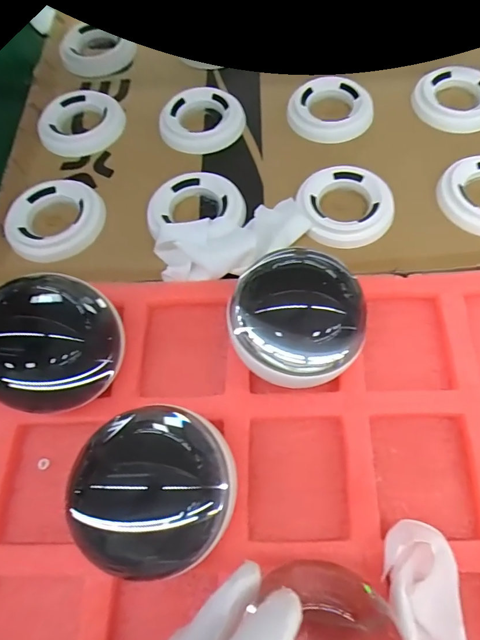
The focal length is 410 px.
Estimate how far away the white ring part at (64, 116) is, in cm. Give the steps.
Edge pixels: (37, 123), (126, 123)
Physical size ~ 7.8 cm
Apparent size = 126 - 37 = 89 px
Depth = focal length * physical size / apparent size = 410 * 7.8 / 89 = 35.9 cm
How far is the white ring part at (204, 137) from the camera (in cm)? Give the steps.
Edge pixels: (158, 120), (246, 120)
Physical size ~ 7.5 cm
Apparent size = 246 - 158 = 88 px
Depth = focal length * physical size / apparent size = 410 * 7.5 / 88 = 34.9 cm
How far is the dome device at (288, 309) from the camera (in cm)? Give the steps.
Edge pixels: (296, 247), (296, 388)
Physical size ~ 8.0 cm
Apparent size = 388 - 247 = 141 px
Depth = focal length * physical size / apparent size = 410 * 8.0 / 141 = 23.3 cm
